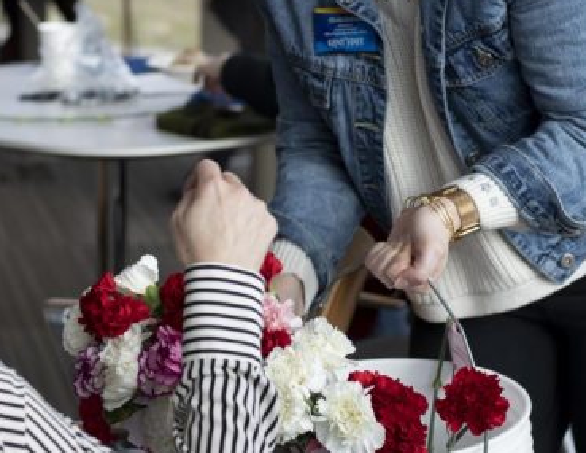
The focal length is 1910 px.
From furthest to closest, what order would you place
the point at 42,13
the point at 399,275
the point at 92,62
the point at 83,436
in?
the point at 42,13 > the point at 92,62 > the point at 399,275 > the point at 83,436

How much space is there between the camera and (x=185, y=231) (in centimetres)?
157

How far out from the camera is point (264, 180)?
153 inches

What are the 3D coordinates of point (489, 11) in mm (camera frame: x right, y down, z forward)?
(193, -211, 1895)

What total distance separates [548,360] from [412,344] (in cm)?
20

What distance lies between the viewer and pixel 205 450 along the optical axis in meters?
1.48

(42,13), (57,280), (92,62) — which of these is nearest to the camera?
(92,62)

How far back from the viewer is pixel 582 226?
192 cm

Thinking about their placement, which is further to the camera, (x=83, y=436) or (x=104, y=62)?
(x=104, y=62)

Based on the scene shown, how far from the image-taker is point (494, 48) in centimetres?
193

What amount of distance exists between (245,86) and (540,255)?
1328mm

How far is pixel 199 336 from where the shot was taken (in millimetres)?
1504

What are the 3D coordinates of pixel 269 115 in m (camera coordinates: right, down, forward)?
(-0.04, -0.19, 3.30)

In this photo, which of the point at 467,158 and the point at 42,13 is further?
the point at 42,13

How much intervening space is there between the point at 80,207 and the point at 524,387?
395cm

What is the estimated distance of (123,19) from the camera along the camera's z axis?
8.06m

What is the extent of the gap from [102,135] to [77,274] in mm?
1878

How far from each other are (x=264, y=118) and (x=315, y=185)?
48.8 inches

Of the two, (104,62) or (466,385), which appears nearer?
(466,385)

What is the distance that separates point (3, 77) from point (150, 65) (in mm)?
301

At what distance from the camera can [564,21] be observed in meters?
1.87

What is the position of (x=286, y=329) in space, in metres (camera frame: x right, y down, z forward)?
(-0.01, 0.09, 1.67)

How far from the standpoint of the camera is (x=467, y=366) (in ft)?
5.71
